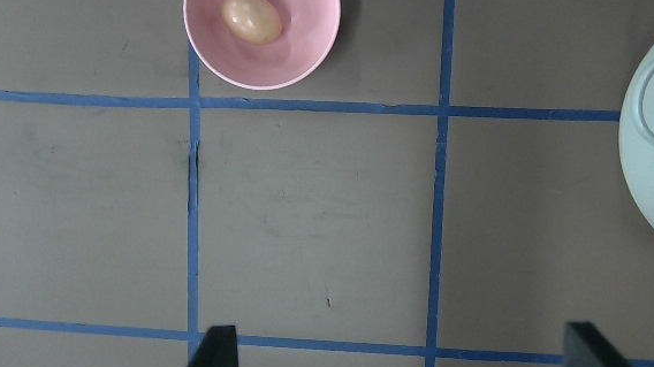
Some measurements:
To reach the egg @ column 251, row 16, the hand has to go left.
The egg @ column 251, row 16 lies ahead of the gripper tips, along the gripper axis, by 34.2 centimeters.
